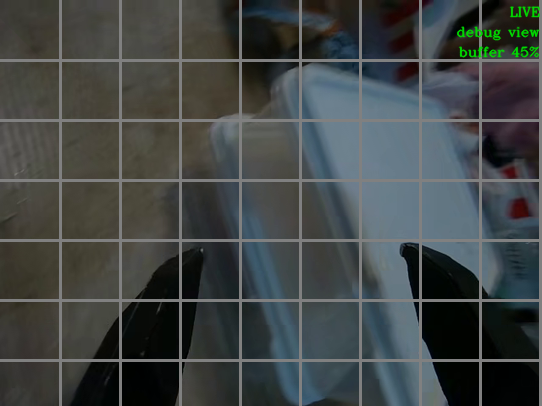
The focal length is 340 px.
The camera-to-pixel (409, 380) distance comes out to 12.6 centimeters.
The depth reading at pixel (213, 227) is 20.8 centimeters.
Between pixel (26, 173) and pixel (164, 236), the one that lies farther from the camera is pixel (164, 236).
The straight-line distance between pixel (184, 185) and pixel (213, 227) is 3.1 centimeters.
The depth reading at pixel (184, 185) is 20.6 centimeters.
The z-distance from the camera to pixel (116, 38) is 20.8 centimeters.
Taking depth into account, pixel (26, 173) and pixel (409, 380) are 18.0 centimeters apart.
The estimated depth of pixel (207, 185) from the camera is 21.7 centimeters.
